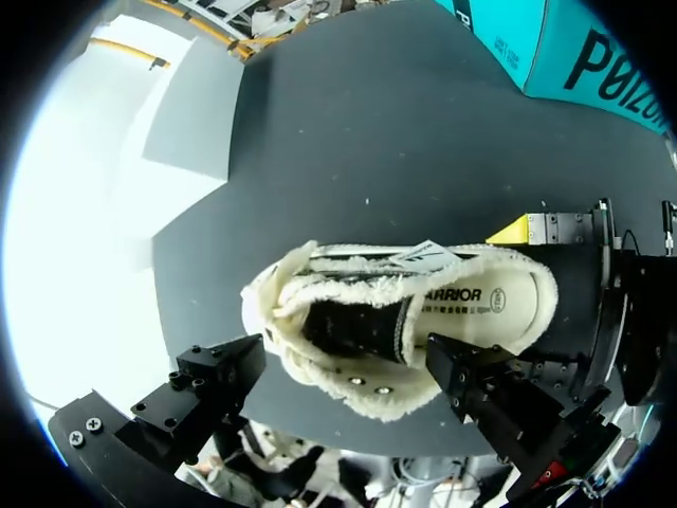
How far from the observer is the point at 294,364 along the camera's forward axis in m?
0.127

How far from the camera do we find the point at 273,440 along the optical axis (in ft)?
3.880

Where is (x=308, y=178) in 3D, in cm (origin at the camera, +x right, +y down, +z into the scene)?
(-3.9, -8.7, 22.4)

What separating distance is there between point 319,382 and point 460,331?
0.339 ft

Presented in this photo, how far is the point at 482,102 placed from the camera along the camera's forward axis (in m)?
0.148

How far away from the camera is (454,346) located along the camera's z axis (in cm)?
8.4

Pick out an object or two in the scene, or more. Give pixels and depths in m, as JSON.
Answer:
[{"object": "sneaker", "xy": [361, 318], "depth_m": 0.137}, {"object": "insole", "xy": [476, 298], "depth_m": 0.137}]

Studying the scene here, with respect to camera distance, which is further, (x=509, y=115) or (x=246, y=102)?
(x=246, y=102)

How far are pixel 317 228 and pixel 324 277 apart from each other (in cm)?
9.8

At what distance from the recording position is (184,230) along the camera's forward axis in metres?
0.333

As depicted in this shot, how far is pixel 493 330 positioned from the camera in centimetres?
12.9

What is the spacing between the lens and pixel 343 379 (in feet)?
0.376

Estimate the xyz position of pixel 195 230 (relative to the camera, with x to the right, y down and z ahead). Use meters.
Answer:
(-0.253, -0.051, 0.315)

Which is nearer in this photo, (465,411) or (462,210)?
(465,411)

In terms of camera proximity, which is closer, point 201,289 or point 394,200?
point 394,200

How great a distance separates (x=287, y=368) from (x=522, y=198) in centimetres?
22.6

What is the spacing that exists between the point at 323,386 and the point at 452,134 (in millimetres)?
222

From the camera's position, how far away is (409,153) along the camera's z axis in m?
0.182
